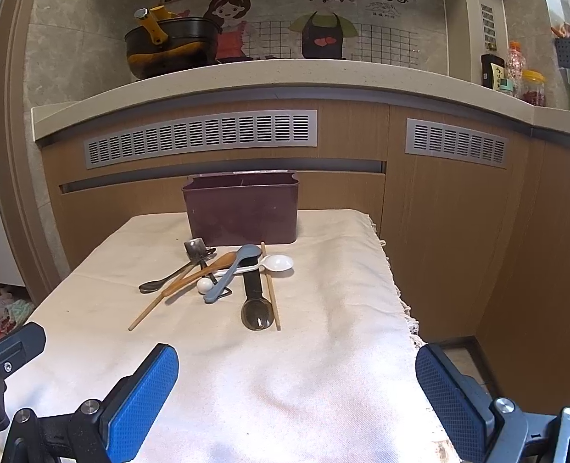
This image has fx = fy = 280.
| deeper of the surface at (193, 207) and the surface at (532, 264) | the surface at (532, 264) |
| nearer of the surface at (533, 316) and the surface at (202, 338) | the surface at (202, 338) |
| distance from camera to the surface at (112, 310) | 31.2 cm |
| measured depth of the surface at (388, 253) | 65.2 cm |
| depth at the surface at (94, 287) | 36.0 cm |
| the surface at (112, 310) distance from the surface at (202, 338) | 14.7 cm |
